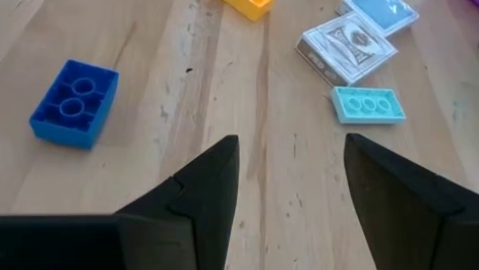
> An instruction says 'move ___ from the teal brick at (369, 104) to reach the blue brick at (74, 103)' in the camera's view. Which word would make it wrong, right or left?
Right.
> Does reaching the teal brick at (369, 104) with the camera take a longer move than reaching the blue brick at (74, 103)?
Yes.
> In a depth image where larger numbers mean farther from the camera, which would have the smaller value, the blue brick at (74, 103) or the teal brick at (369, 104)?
The blue brick.
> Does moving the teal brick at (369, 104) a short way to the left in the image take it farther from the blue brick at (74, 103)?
No.
